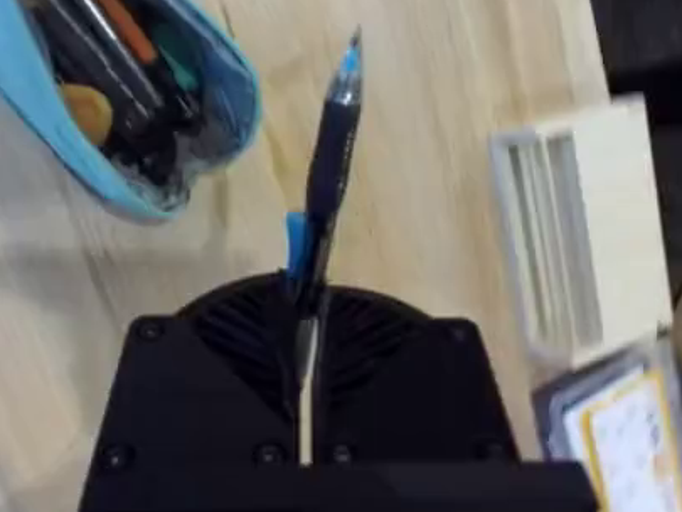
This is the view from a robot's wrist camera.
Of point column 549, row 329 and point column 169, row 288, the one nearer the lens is point column 169, row 288.
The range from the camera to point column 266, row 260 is 42.3 centimeters.
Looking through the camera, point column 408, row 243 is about 47.4 centimeters away.
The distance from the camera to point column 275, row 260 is 42.6 centimeters.
